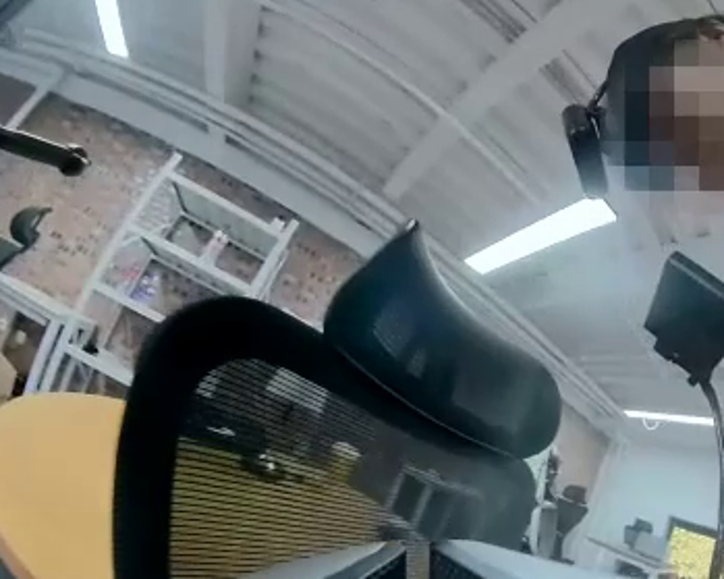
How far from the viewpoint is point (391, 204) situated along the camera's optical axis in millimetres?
2838

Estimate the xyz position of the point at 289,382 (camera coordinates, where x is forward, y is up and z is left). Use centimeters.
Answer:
(22.9, -6.8, 5.6)

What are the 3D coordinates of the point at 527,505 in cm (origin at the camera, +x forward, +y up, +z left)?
(35.0, -31.2, -24.7)

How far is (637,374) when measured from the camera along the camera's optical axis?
9.436 ft

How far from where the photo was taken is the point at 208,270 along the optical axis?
2.074 metres

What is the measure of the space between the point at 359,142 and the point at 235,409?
2855 millimetres

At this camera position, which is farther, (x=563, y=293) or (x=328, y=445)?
(x=563, y=293)

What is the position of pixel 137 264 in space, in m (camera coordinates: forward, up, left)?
(2.418, 0.290, 1.813)

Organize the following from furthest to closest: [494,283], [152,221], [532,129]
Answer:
[494,283], [152,221], [532,129]

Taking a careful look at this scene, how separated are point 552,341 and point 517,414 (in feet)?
12.309

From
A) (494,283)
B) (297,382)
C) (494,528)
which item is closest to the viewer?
(297,382)

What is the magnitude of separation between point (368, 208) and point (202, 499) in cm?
282.4

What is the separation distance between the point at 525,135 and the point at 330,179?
1.566m

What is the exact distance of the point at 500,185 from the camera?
227.6cm

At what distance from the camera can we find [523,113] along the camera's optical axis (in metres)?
1.783

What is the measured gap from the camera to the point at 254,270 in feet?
8.997

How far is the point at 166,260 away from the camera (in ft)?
8.020

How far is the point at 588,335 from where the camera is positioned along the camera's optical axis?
2948 millimetres

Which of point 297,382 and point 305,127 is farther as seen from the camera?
point 305,127

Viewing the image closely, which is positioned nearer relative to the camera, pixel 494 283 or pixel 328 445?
pixel 328 445

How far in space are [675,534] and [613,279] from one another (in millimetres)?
3320

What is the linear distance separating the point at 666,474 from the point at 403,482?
198.28 inches

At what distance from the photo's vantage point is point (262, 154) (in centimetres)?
279.6
